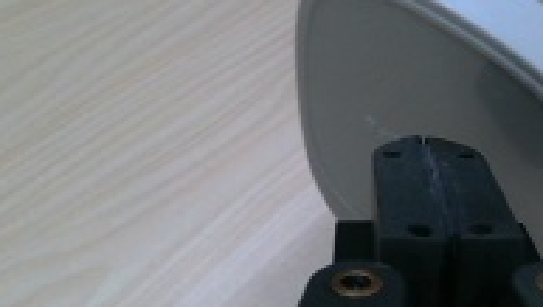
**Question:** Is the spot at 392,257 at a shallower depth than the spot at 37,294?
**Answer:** yes

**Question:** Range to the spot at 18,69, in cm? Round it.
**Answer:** around 35 cm

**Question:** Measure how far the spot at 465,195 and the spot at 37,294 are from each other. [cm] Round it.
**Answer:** around 22 cm

